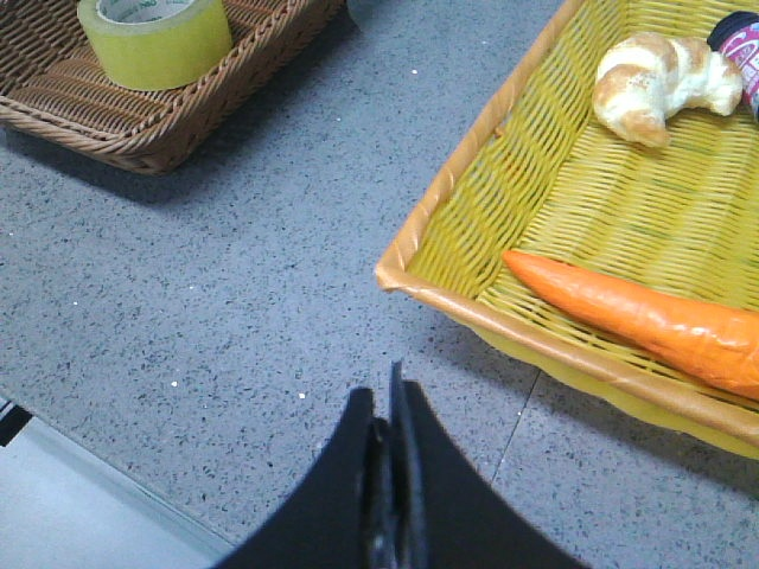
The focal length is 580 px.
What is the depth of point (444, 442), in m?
0.089
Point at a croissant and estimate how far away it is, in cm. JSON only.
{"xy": [664, 75], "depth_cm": 39.0}
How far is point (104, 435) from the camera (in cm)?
31.3
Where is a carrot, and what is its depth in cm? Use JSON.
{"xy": [642, 313], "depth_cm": 28.8}
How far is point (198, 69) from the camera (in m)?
0.471
